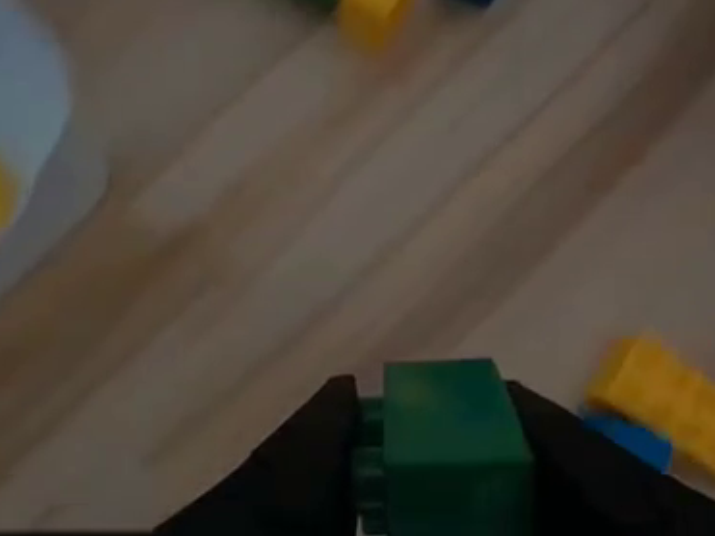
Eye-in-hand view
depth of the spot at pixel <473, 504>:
7 cm.
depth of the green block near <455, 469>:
7 cm.
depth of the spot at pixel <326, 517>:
7 cm.
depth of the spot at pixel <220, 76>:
27 cm.
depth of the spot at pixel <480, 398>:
9 cm.
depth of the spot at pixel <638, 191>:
29 cm.
